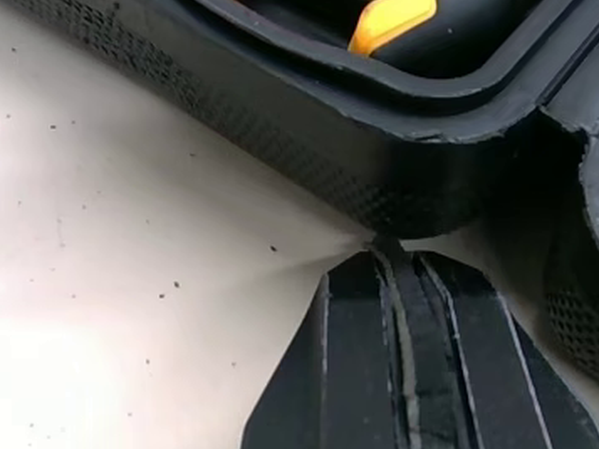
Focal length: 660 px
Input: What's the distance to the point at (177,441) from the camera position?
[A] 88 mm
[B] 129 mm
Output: A
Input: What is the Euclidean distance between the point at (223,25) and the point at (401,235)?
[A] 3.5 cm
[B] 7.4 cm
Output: A
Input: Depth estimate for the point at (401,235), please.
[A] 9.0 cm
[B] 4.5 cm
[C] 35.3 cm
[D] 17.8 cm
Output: A
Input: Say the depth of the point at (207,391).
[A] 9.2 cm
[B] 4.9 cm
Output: A
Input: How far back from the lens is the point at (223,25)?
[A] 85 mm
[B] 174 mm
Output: A
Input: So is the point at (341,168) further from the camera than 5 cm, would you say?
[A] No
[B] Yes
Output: B
